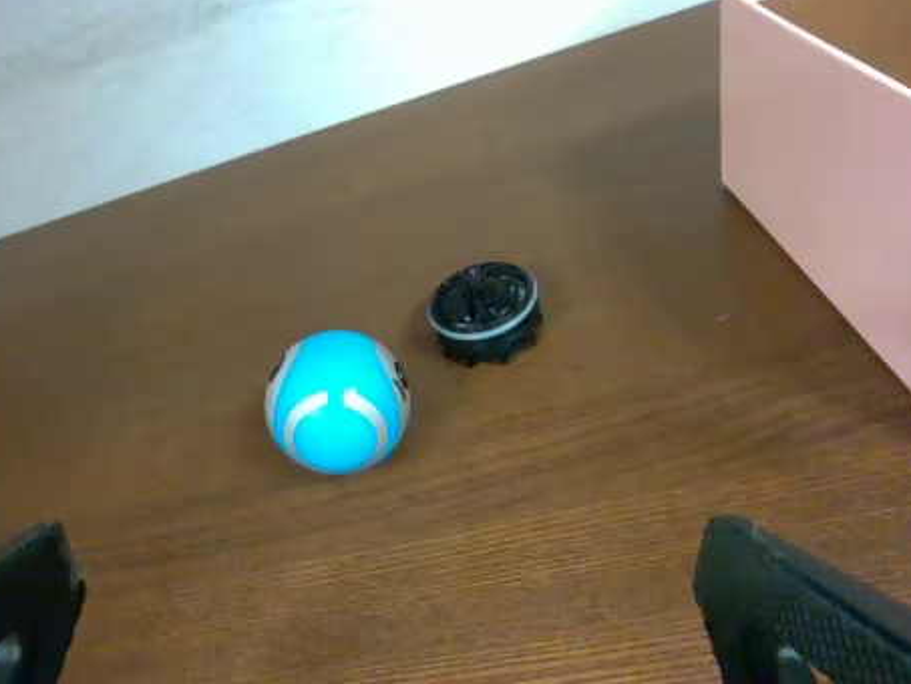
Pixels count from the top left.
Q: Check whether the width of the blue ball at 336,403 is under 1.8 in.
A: no
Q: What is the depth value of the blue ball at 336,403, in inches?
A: ~9.9 in
